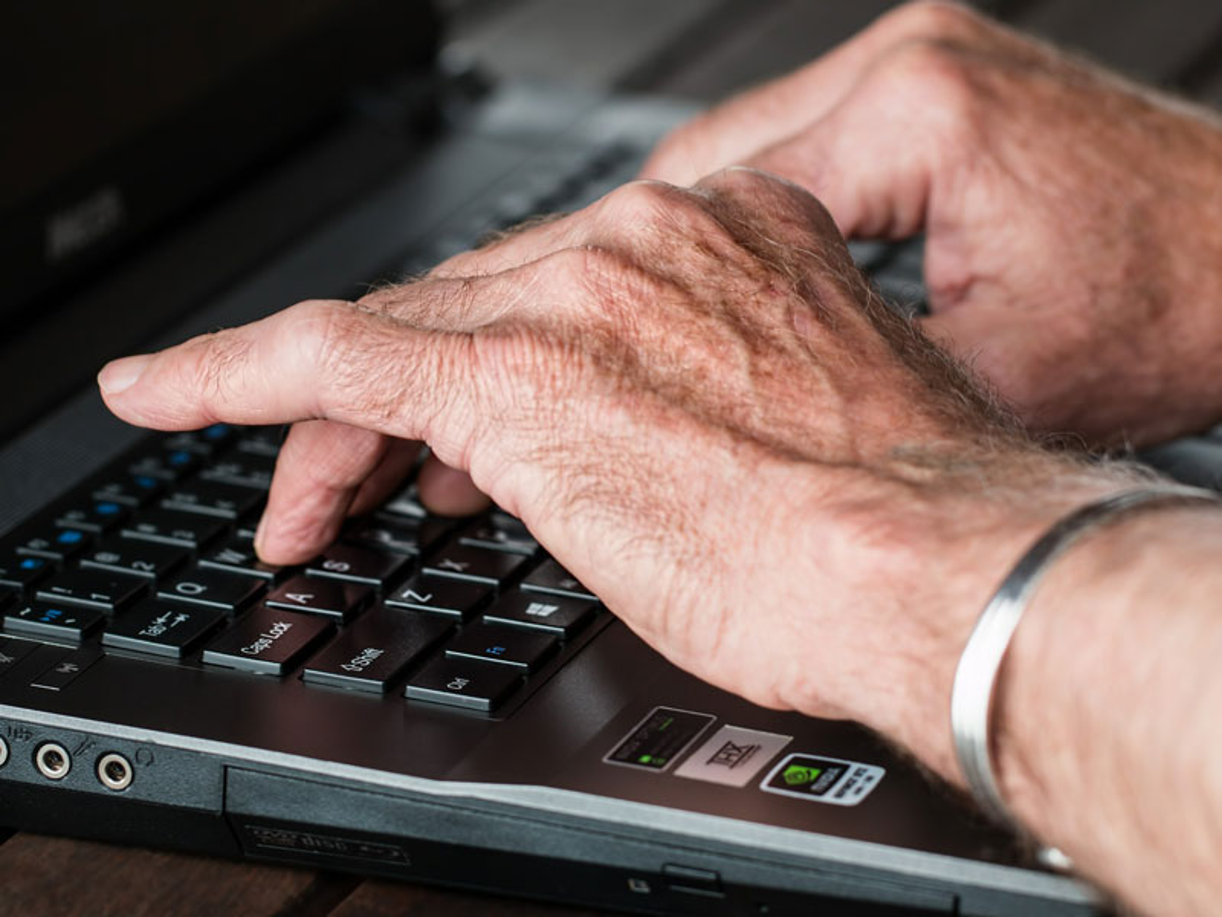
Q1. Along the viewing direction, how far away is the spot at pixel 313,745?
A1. It's 43.1 cm away.

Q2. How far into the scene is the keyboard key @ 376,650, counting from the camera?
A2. It's about 45.8 cm away.

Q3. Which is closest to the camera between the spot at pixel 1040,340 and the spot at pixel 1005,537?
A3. The spot at pixel 1005,537 is closest.

